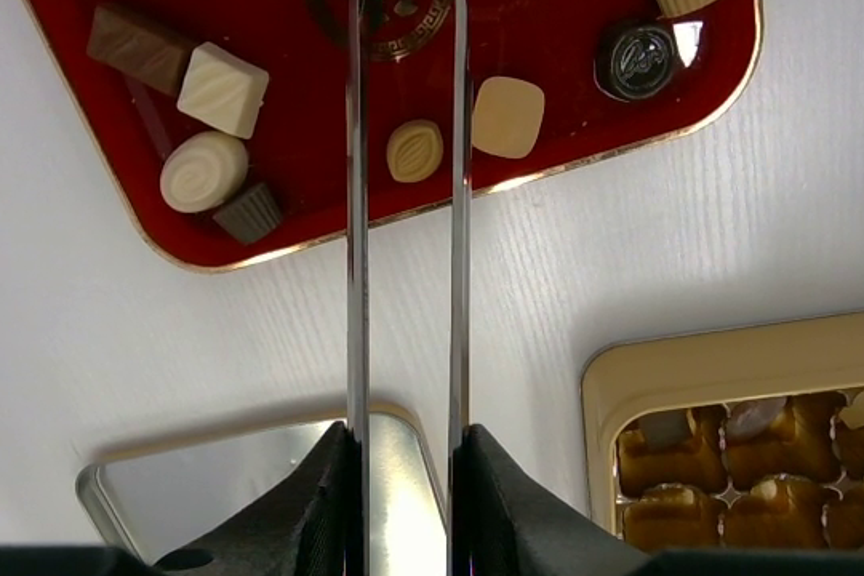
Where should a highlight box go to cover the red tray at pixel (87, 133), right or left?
left
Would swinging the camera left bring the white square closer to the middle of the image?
yes
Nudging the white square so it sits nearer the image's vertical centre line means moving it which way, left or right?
right
